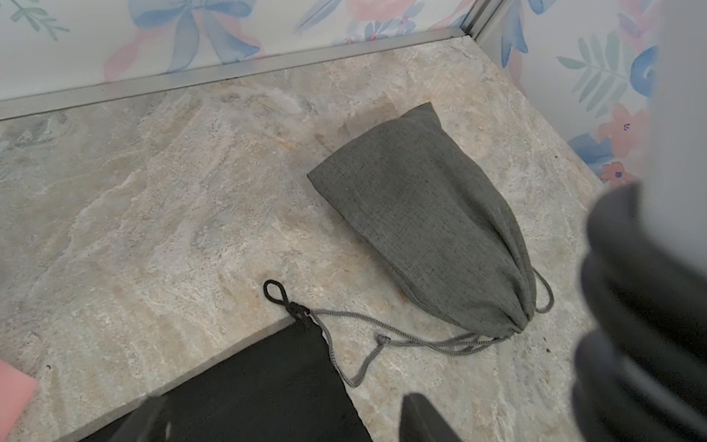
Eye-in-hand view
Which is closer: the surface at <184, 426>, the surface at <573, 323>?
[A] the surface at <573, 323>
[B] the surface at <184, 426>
[B]

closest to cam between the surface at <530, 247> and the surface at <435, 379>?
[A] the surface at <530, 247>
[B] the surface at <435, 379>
[B]

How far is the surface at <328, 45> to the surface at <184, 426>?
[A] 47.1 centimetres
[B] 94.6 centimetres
[A]

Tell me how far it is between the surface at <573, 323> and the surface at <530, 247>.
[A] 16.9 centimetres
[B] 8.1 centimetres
[B]

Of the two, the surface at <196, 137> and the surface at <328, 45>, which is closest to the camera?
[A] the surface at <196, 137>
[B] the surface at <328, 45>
[A]

